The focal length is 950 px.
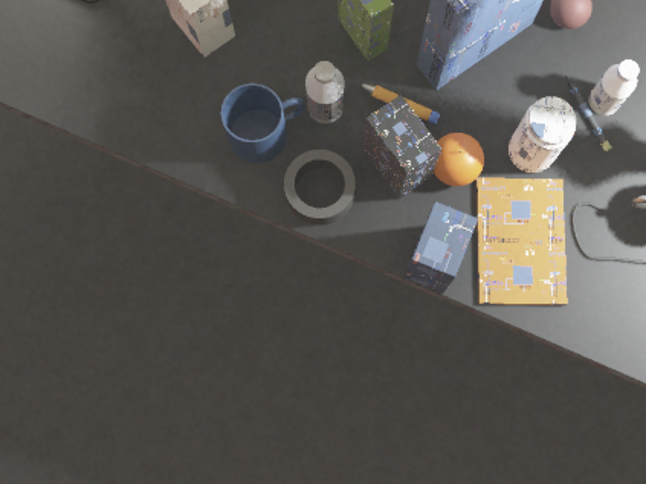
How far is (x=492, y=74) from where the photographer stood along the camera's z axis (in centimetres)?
151.5

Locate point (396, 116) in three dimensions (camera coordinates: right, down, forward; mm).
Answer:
(104, -178, 1341)

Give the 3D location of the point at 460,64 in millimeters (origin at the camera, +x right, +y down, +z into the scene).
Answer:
(214, -276, 1466)

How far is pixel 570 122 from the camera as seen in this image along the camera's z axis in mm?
1337

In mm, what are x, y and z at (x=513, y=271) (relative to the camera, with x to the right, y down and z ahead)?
(294, 45, 1439)

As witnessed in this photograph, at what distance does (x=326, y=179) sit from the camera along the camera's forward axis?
1482mm

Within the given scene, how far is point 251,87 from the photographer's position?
4.628 ft

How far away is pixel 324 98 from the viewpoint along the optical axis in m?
1.396

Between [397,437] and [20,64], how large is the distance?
1.150 metres

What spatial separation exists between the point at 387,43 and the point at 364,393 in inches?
37.22

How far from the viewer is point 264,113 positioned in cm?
150.0

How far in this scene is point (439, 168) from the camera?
1.425 metres

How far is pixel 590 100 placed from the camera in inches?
58.87

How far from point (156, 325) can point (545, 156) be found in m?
1.134

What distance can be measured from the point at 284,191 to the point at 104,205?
3.132ft

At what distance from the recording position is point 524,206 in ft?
4.789
